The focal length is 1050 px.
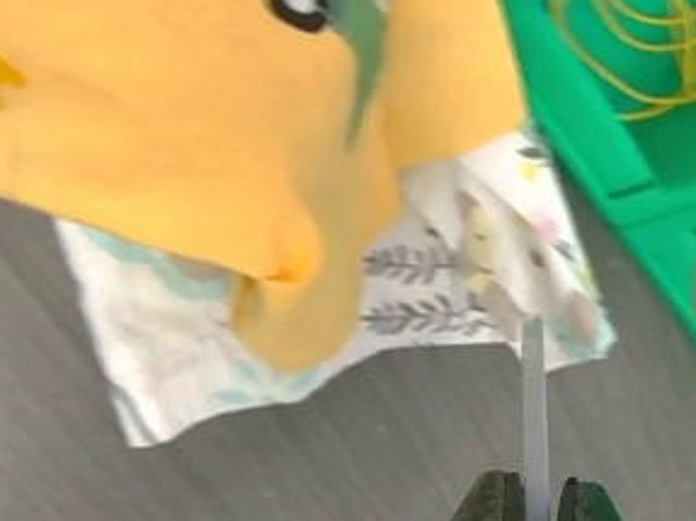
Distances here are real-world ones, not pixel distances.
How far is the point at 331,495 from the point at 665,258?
174 mm

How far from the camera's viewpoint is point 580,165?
0.408 metres

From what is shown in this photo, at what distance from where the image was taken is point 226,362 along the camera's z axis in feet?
1.299

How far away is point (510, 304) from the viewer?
0.447 meters

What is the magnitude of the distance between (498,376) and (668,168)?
0.120 m

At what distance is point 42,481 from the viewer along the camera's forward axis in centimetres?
38.4

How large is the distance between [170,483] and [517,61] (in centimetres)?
20.2

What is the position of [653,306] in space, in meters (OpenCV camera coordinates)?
(0.149, 0.021, 0.495)

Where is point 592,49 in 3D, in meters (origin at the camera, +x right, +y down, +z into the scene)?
(0.101, -0.086, 0.430)

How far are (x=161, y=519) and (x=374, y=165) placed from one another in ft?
0.514

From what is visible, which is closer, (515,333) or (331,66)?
(331,66)

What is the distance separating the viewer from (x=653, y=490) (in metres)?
0.534

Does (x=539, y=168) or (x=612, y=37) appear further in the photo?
(x=612, y=37)

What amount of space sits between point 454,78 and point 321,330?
0.318ft

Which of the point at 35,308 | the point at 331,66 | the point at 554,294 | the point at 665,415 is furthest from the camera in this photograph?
the point at 665,415

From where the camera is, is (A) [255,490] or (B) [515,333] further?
(B) [515,333]

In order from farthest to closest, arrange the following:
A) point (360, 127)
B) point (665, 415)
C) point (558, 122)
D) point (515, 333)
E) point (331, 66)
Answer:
point (665, 415), point (515, 333), point (558, 122), point (360, 127), point (331, 66)

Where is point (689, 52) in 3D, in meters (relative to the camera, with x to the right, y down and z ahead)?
(0.146, -0.090, 0.440)

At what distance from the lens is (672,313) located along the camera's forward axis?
50.4 cm

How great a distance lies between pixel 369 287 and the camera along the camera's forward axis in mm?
415

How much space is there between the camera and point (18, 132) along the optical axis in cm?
27.7

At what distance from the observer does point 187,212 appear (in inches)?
10.89

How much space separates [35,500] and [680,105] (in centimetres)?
29.3
